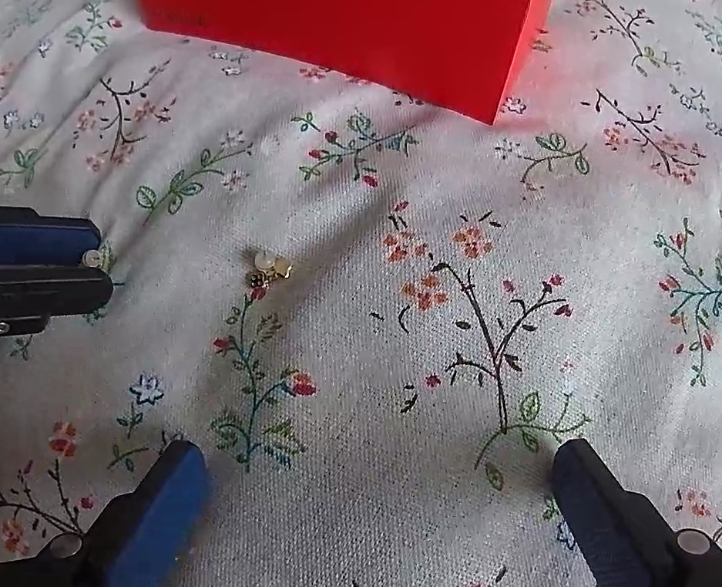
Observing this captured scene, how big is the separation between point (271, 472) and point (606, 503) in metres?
0.075

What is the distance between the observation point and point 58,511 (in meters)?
0.101

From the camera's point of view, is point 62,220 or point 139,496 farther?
point 62,220

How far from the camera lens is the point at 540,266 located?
13.1 centimetres

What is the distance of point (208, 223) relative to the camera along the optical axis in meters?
0.143

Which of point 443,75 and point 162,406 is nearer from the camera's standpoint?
point 162,406

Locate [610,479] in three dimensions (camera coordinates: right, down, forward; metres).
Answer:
(0.052, 0.039, 0.084)

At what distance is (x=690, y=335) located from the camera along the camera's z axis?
12.2cm

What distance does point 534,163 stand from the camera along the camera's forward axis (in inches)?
5.95

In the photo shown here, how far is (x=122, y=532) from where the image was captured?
0.234 feet

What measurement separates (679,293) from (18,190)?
246 millimetres

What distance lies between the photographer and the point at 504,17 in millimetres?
124

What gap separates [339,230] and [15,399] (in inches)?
4.46

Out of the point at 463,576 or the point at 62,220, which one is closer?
the point at 463,576

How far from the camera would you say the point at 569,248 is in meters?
0.134

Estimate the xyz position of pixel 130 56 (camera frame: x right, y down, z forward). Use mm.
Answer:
(-108, -111, 183)

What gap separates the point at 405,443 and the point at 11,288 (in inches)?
4.48

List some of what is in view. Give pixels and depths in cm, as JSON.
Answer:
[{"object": "red box", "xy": [350, 1], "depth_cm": 14.4}]
